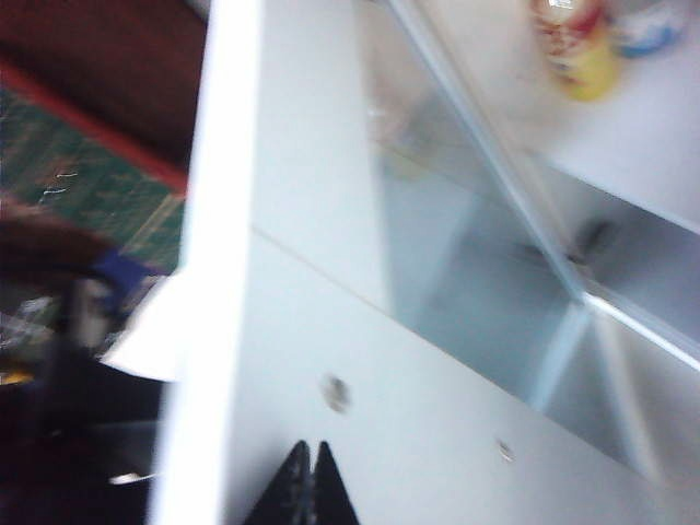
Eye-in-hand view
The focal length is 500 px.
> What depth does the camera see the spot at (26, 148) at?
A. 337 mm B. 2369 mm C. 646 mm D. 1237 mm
D. 1237 mm
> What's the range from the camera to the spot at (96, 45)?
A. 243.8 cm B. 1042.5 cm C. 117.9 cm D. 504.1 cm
C. 117.9 cm
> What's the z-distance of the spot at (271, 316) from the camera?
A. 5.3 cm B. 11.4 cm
B. 11.4 cm
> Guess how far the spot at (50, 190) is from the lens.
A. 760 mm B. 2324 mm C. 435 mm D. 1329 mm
D. 1329 mm
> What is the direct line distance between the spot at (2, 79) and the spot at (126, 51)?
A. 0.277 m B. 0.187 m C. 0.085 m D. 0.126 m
A. 0.277 m
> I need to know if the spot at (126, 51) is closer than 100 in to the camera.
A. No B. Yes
B. Yes
